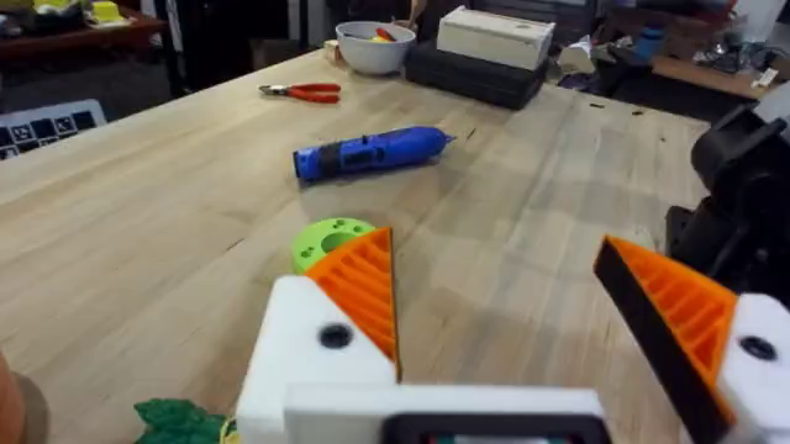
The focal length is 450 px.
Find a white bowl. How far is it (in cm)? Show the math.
Pixel: (373, 46)
Edge pixels: (340, 48), (409, 48)
Apparent size = 409 - 340 = 69 px
Real size: about 12.8 cm
Depth = focal length * real size / apparent size = 450 * 12.8 / 69 = 83.5 cm
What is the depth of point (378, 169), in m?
0.574
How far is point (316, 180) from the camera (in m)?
0.539
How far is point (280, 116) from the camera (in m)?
0.678
